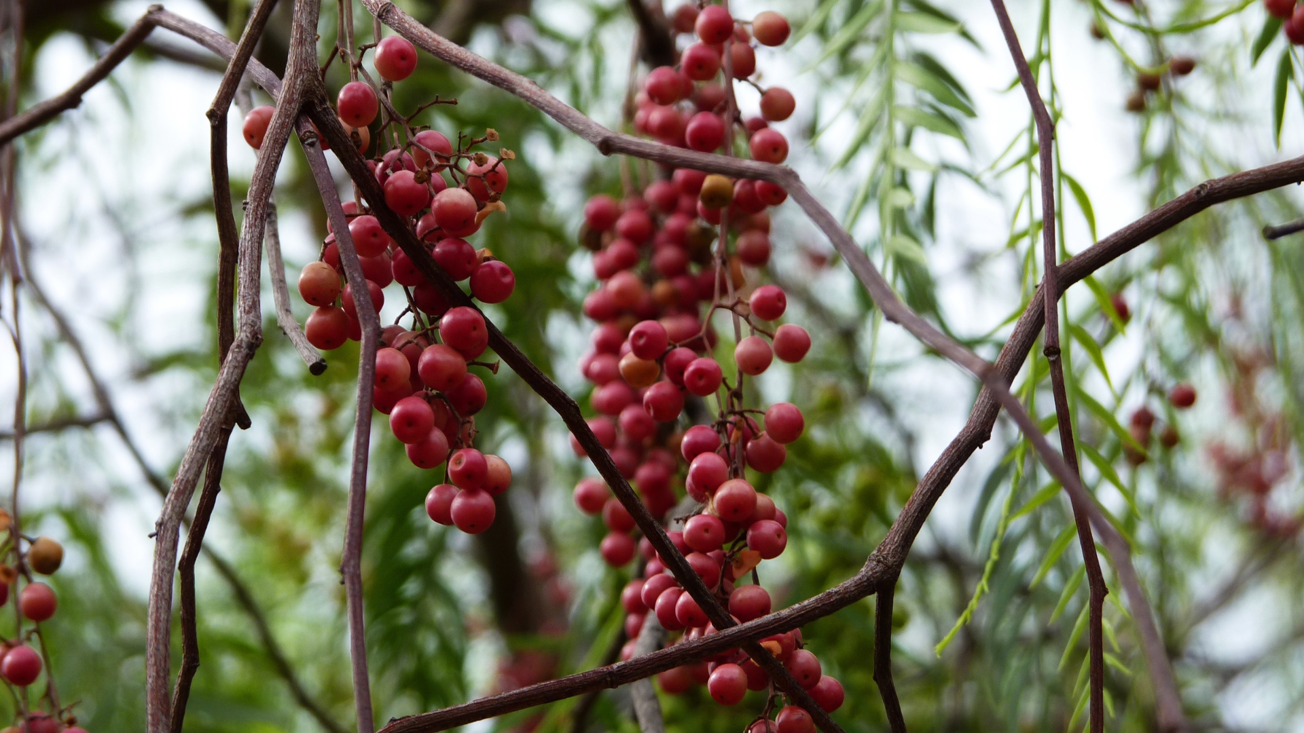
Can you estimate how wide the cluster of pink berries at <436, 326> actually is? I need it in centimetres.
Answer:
approx. 2.7 cm
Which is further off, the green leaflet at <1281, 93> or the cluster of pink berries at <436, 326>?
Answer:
the green leaflet
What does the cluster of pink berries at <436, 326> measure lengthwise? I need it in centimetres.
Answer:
approx. 6.6 cm
